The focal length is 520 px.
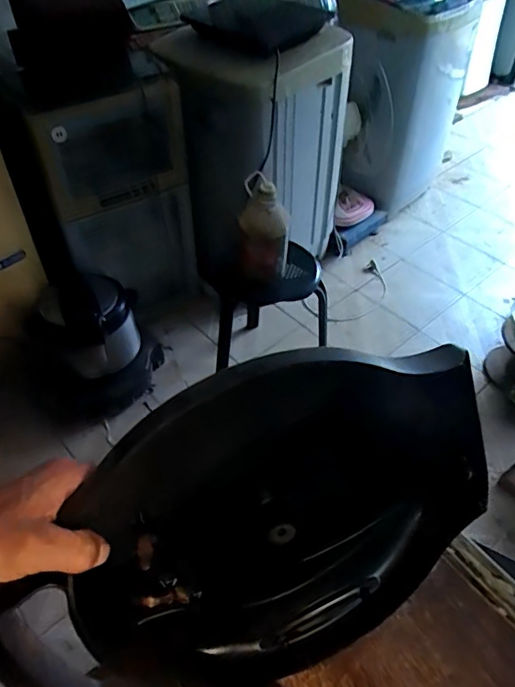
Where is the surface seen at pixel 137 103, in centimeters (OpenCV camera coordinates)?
(-27.5, -54.8, 118.3)

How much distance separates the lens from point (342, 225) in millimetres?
1875

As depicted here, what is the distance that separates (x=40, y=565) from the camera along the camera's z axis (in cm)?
30.9

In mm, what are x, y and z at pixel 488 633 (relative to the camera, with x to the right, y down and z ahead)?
(222, 278, 497)

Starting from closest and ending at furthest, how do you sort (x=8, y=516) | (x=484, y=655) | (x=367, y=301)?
(x=8, y=516) → (x=484, y=655) → (x=367, y=301)

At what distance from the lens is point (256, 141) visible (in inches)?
52.50

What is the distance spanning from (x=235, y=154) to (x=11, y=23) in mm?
562

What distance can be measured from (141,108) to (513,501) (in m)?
1.39

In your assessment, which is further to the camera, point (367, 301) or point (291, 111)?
point (367, 301)

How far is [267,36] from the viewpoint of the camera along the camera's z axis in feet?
3.95

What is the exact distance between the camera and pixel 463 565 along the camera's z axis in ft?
1.82

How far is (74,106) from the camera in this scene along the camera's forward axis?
1120mm

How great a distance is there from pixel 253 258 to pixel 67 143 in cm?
50.8

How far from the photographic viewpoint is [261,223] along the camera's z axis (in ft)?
3.91

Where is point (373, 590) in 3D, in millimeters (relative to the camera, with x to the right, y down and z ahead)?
(110, 234, 490)

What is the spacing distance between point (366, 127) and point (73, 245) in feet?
3.31

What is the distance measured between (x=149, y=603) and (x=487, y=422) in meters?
1.43

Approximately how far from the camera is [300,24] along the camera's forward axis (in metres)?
1.26

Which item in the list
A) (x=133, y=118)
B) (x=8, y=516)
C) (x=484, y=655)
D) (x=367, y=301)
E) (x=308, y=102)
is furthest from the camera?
(x=367, y=301)

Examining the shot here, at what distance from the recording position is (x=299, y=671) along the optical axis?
46.2 cm

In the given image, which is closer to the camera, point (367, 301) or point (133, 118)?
point (133, 118)

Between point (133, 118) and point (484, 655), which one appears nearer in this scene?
point (484, 655)

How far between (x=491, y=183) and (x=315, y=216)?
0.98 metres
